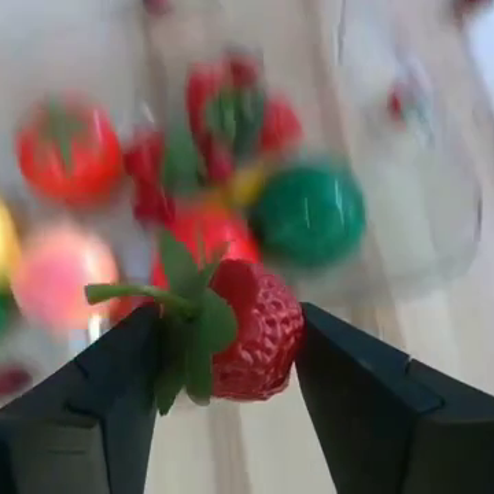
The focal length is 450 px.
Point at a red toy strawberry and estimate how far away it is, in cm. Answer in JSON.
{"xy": [232, 321], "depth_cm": 8.8}
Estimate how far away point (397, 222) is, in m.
0.275
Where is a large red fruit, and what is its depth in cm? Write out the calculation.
Pixel: (254, 365)
Opposite edges: (255, 264), (259, 400)
Span in the image = √((259 − 255)² + (400 − 264)²) = 136 px
Actual span ≈ 2.9 cm
Distance = focal length × actual span ÷ span in the image = 450 × 2.9 ÷ 136 = 9.6 cm
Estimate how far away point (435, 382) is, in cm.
6.7
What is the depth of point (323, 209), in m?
0.213
